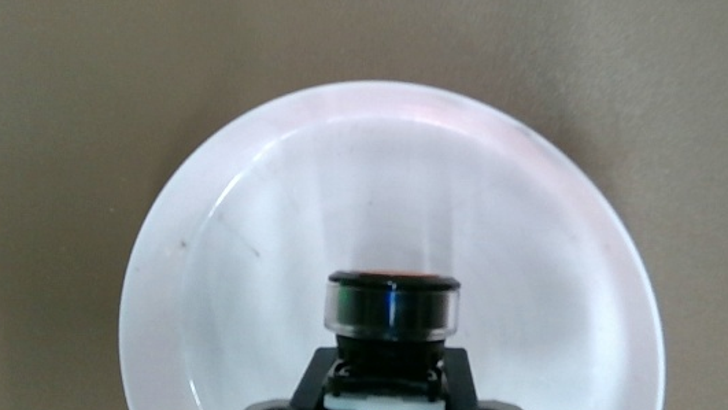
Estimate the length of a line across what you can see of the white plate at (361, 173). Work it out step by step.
Real size ≈ 17.5 cm
Edge pixels: (134, 251), (645, 275)
Size in the image = √((645 - 134)² + (275 - 251)²) = 512 px
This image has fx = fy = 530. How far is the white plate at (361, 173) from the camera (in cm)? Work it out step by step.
Distance = focal length × real size / size in the image = 530 × 17.5 / 512 = 18.1 cm
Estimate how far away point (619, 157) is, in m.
0.178
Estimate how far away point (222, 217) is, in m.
0.191
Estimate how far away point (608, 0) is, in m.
0.175
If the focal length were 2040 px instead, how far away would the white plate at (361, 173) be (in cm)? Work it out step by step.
Distance = focal length × real size / size in the image = 2040 × 17.5 / 512 = 69.7 cm
